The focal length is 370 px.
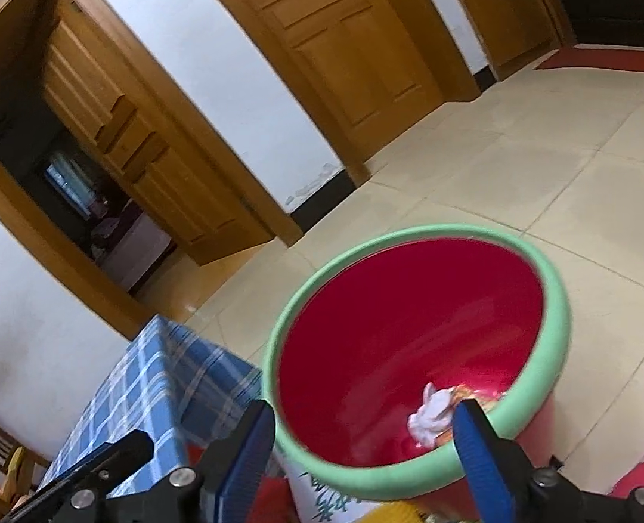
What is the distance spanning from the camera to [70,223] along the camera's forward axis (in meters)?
3.437

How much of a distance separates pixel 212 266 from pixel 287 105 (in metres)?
1.182

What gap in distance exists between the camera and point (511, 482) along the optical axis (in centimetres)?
6.6

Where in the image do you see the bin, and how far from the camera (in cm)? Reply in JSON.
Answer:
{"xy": [558, 310], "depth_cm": 17.7}

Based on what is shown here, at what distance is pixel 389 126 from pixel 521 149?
2.900ft

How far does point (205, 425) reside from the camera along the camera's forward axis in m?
0.470

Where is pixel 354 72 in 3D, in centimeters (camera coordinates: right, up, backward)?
(14.8, 103.1, -179.3)

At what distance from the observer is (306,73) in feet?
5.572

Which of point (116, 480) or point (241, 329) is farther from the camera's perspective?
point (241, 329)

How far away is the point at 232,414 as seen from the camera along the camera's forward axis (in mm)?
530

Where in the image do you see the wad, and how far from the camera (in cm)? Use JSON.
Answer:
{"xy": [430, 415], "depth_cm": 39.0}

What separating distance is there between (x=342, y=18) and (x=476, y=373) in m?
1.919

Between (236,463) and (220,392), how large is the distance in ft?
1.669

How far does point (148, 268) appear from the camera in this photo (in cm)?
329.8

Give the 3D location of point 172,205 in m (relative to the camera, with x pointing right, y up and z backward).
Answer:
(-0.903, 0.356, -2.066)

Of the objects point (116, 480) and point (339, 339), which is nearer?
point (116, 480)

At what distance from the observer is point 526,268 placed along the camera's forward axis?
246 millimetres

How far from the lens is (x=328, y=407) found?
1.102 feet

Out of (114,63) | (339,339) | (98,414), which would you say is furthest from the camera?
(114,63)
